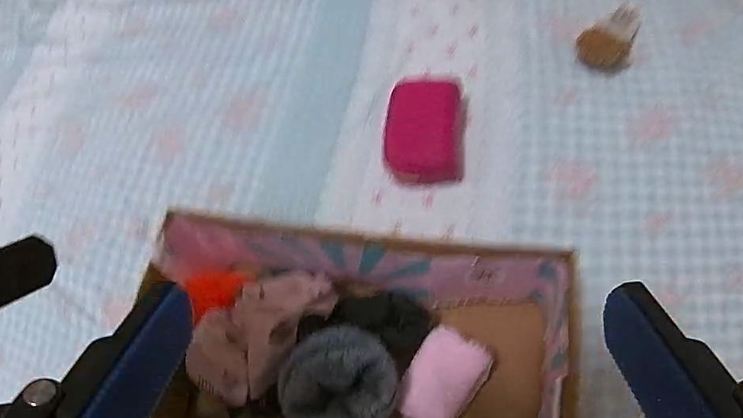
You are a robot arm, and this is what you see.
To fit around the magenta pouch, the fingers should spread 0.074 meters.
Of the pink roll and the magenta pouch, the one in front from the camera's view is the pink roll.
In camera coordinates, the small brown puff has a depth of 0.458 meters.
